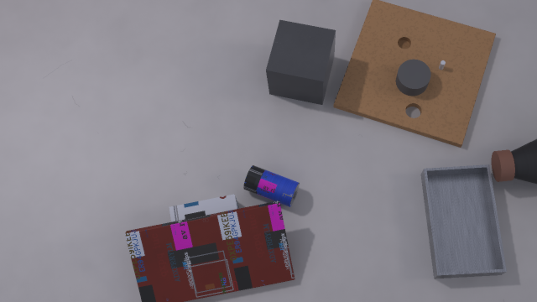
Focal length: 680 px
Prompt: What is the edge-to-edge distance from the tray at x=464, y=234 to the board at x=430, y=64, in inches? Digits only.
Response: 1.0

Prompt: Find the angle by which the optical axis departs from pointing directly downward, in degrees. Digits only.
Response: 20

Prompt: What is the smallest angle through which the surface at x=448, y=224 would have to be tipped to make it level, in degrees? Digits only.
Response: 0

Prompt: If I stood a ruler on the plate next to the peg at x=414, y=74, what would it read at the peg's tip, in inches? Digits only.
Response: 0.7

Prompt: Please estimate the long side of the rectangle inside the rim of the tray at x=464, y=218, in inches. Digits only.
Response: 3.9

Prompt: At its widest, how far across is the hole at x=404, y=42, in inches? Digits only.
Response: 0.6

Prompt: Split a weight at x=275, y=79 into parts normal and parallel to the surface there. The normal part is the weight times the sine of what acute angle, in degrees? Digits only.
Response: 0

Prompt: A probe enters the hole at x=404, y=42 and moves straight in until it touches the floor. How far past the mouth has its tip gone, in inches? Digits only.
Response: 0.3

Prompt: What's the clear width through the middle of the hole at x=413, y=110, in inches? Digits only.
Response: 0.7

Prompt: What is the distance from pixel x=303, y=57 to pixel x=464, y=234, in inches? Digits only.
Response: 9.2

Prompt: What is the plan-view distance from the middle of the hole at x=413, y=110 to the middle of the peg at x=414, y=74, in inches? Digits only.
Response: 1.3

